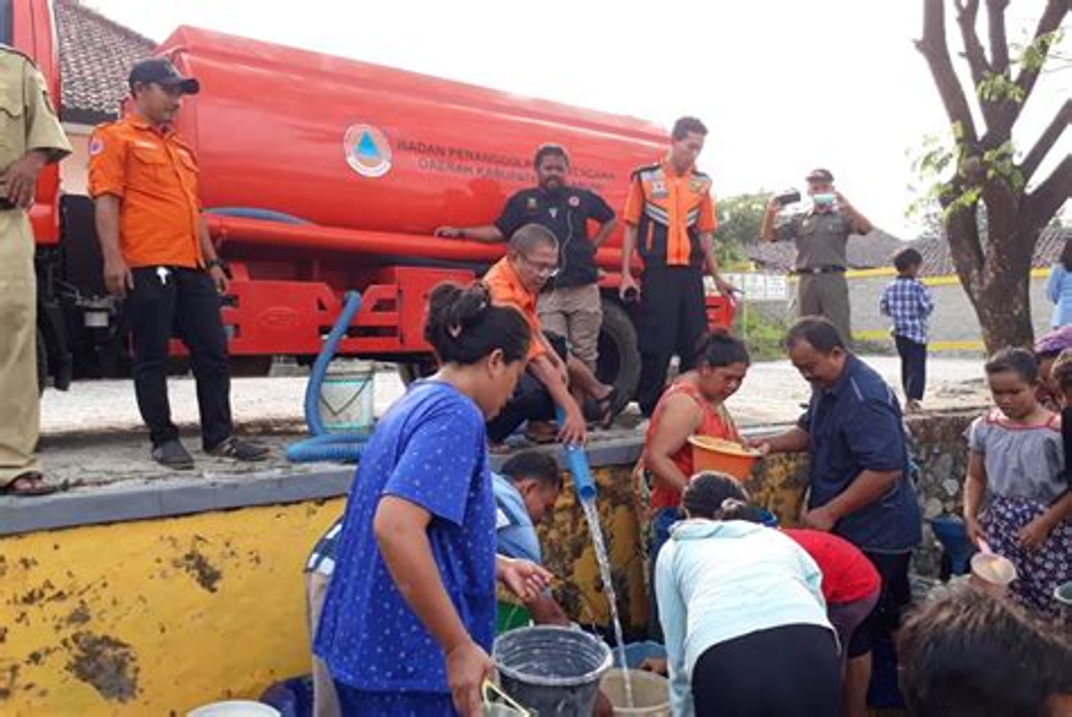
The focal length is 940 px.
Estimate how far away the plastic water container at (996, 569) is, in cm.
358.2
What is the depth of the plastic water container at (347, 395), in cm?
482.8
